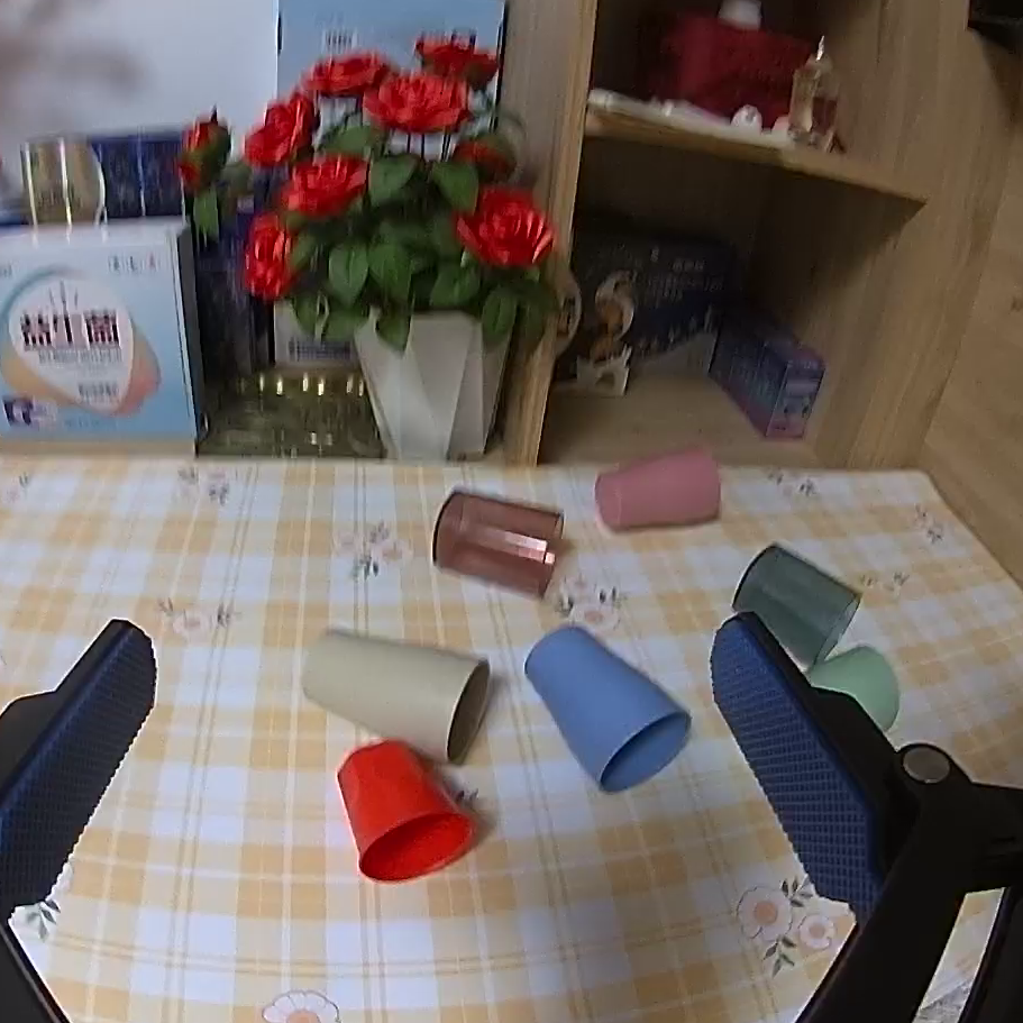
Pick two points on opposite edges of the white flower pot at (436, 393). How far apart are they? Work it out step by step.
Real span ≈ 13.5 cm
Opposite edges: (369, 394), (501, 378)
Span in the image = sqrt((501 - 369)^2 + (394 - 378)^2) = 133 px
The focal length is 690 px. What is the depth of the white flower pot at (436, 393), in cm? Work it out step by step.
Depth = focal length * real span / span in the image = 690 * 13.5 / 133 = 70.0 cm
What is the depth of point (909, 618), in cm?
51.8
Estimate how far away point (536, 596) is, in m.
0.543
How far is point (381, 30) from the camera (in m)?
0.732
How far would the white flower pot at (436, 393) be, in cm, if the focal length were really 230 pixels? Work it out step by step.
Depth = focal length * real span / span in the image = 230 * 13.5 / 133 = 23.3 cm
